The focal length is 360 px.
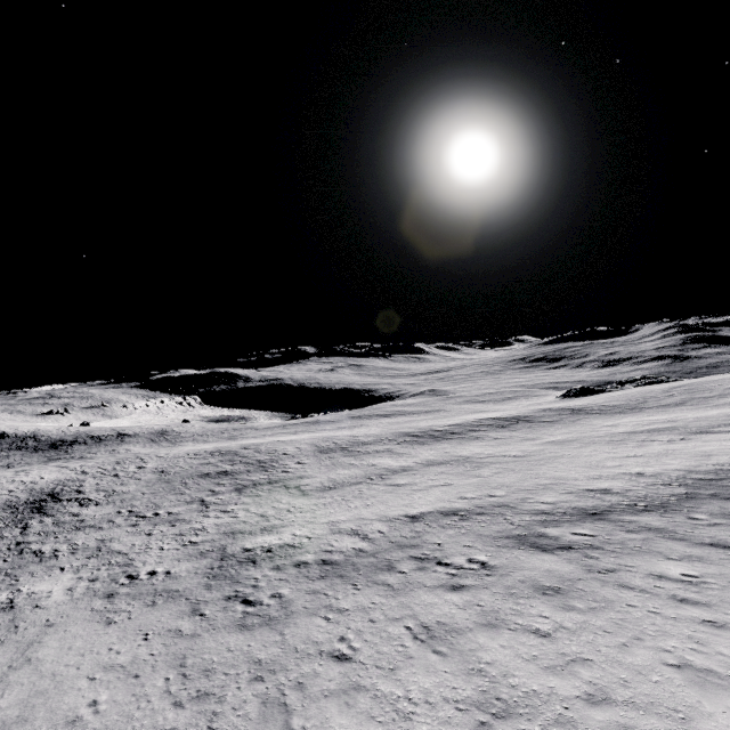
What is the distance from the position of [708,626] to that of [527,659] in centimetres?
447

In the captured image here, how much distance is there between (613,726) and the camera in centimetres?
680

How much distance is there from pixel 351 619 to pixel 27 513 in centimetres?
3478

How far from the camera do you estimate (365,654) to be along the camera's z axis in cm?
984

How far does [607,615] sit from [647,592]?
171 cm

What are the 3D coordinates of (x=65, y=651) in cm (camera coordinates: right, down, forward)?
(-1052, 1008, 1283)

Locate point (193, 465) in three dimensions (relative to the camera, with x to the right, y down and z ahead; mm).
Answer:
(-19944, 11728, 42406)

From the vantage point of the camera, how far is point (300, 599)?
13.3 metres

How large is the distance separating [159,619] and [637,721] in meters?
14.9

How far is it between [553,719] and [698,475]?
17990 millimetres

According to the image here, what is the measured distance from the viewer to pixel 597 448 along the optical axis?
1126 inches

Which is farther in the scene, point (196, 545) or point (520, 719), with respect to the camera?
point (196, 545)

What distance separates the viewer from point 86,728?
909cm

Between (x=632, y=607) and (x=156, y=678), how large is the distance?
1345cm

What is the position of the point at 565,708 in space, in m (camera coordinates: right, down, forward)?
(4.00, 6.88, 7.30)

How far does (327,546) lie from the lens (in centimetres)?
1781

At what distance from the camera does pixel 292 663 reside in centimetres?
1001

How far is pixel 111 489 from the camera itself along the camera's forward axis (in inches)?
1410

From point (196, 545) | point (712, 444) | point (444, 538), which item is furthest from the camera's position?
point (712, 444)

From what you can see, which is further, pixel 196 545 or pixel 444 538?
pixel 196 545

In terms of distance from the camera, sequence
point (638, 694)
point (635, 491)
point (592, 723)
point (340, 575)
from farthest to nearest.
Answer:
point (635, 491)
point (340, 575)
point (638, 694)
point (592, 723)

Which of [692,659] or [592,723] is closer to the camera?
[592,723]

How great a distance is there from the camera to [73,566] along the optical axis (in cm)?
2103
